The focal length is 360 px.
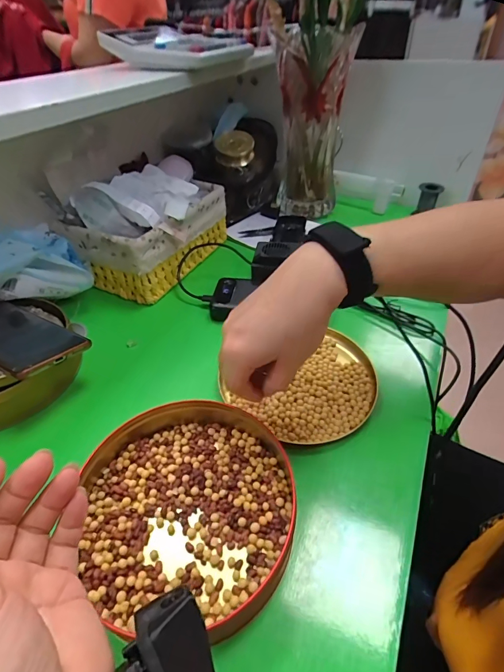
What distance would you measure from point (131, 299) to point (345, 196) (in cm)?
48.6

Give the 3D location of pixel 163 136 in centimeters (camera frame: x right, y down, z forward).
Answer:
(-15.1, -34.3, 61.7)

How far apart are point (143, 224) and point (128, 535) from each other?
387 mm

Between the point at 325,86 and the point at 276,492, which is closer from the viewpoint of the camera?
the point at 276,492

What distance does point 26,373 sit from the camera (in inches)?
12.94

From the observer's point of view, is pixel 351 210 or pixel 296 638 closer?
pixel 296 638

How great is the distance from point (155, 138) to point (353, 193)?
15.30 inches

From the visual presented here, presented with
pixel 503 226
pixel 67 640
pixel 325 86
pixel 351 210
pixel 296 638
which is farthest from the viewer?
pixel 351 210

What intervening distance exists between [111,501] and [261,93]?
763 millimetres

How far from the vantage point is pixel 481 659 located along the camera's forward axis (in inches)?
11.73

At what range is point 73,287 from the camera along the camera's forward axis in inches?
18.44

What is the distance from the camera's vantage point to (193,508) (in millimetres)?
298

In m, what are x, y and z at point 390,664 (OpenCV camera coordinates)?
(0.089, 0.210, 0.235)

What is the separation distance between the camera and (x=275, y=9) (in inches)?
19.17

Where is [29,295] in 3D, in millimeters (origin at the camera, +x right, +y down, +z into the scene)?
(-274, -50, 448)

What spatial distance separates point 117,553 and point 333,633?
0.524 ft

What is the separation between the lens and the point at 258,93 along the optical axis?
2.371 ft

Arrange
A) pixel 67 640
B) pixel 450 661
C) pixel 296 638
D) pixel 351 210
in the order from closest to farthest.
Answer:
pixel 67 640 < pixel 296 638 < pixel 450 661 < pixel 351 210

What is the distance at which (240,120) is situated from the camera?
72.8 centimetres

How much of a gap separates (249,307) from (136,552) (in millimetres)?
200

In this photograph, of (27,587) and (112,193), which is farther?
(112,193)

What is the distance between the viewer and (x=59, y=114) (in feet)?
1.07

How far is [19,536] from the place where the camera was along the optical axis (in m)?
0.20
